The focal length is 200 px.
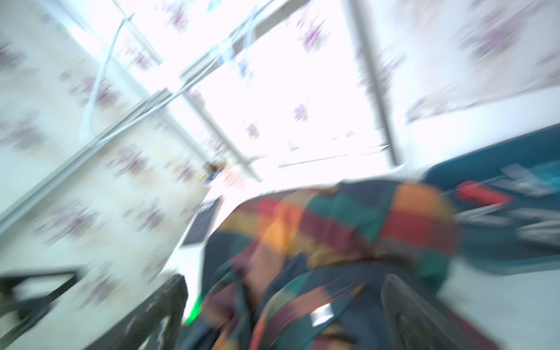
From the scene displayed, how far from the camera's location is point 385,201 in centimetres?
24.9

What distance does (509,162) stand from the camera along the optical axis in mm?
312

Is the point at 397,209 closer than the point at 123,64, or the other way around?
the point at 397,209

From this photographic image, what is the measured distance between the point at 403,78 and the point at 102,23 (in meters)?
0.897

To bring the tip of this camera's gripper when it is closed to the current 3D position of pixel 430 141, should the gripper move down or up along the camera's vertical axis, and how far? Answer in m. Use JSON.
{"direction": "up", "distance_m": 0.120}

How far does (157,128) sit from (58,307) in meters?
0.578

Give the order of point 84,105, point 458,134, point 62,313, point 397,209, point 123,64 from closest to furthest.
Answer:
point 397,209 → point 458,134 → point 62,313 → point 84,105 → point 123,64

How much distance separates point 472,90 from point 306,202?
49.1 cm

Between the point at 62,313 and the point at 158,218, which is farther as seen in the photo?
the point at 158,218

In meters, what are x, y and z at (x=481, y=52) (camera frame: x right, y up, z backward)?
(0.422, 0.240, -0.415)

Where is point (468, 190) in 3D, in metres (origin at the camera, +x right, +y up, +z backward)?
(0.307, -0.025, -0.323)

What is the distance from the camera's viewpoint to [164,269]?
67.1cm

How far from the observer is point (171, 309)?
0.268 ft

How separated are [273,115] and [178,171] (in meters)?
0.480

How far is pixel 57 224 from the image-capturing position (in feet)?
1.811

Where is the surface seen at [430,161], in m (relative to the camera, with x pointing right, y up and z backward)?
(0.313, 0.025, -0.412)

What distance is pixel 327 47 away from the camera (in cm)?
49.5

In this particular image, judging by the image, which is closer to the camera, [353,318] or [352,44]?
[353,318]

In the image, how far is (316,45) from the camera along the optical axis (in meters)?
0.498

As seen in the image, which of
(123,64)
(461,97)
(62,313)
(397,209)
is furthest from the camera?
(123,64)

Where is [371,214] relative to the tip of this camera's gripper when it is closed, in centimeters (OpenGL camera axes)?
(11.2, 0.3, -15.2)

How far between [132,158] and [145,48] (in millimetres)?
349

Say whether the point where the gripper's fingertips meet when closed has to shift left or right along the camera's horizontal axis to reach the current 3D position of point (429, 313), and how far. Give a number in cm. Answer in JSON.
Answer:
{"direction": "right", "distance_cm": 4.9}

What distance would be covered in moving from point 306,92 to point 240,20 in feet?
0.784

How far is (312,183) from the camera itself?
21.76 inches

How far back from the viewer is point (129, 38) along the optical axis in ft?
2.049

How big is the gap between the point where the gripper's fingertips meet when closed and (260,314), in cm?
18.9
